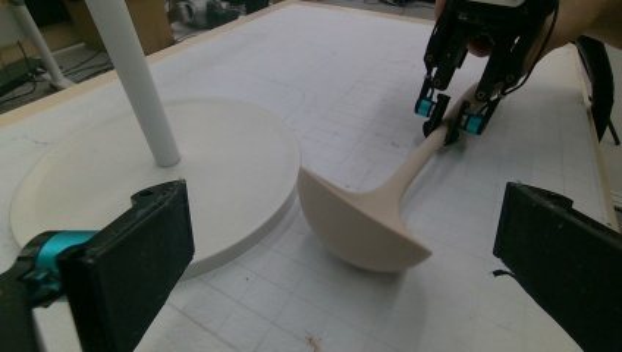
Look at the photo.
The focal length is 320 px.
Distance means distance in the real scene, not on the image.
distance from the spot at [122, 338] to the spot at [176, 25] ... 267.0 centimeters
distance from the spot at [305, 60] to the spot at [566, 228] ... 41.0 centimeters
distance from the spot at [319, 195] to the spot at [99, 169] ... 18.5 centimeters
the spot at [176, 25] camera depth ... 229.3 centimeters
the spot at [99, 109] camera distance ... 33.5 centimeters
distance from camera to the spot at [319, 195] ... 17.3 centimeters
nearest to cam (the spot at [122, 338]|the spot at [99, 169]) ... the spot at [122, 338]
